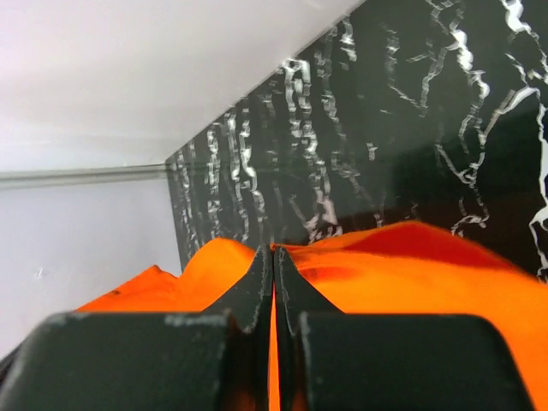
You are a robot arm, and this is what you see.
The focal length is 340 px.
Q: I need the actual distance from pixel (431, 18) to pixel (227, 301), not the on-screen one. No need to be exact.
A: 26 centimeters.
Q: How far off is pixel (431, 18) from whoever took this picture? No need to be exact.
A: 25 centimeters.
Q: Is pixel (110, 22) less than 50 centimeters out from the lens? (Y/N)
A: Y.
